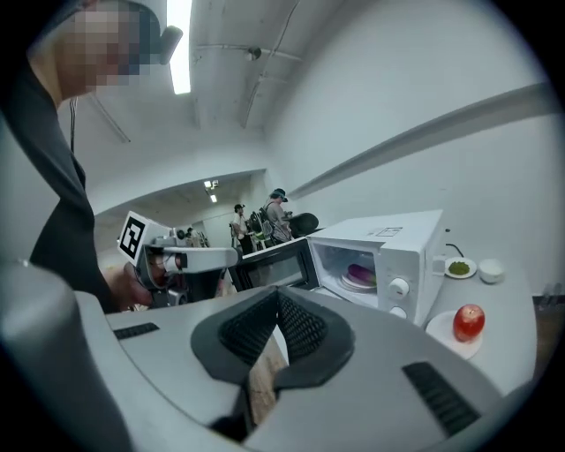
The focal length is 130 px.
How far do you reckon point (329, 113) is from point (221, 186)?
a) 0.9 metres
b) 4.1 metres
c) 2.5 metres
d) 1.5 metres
b) 4.1 metres
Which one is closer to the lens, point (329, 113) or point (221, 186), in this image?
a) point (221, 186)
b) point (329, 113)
b) point (329, 113)
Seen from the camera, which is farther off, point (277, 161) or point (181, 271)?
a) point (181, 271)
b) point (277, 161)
b) point (277, 161)
